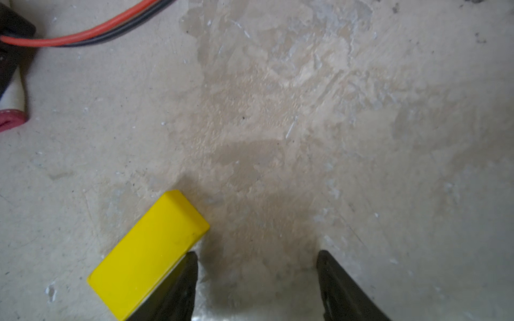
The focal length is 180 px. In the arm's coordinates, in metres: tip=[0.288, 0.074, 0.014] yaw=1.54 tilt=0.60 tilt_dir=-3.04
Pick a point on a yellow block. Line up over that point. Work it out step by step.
Yellow block: pixel (150, 255)
Spot straight below the gripper: (255, 257)
Offset right in the image ≈ -0.050 m
Offset up in the image ≈ 0.005 m
Image right, in the arm's axes = (cos(yaw), sin(yaw)) = (cos(1.54), sin(1.54)) = (0.031, 1.000)
Image up, in the arm's axes = (-sin(yaw), cos(yaw)) = (-1.000, 0.031)
Move = offset right × image right + offset up × image up = -0.050 × (0.031, 1.000) + 0.005 × (-1.000, 0.031) = (-0.007, -0.050) m
New position = tip + move = (0.288, 0.074) + (-0.007, -0.050) = (0.281, 0.024) m
Distance to move = √((-0.007)² + (-0.050)²) = 0.050 m
Lined up before the move (within 0.02 m)? 0.050 ≥ 0.02, so no
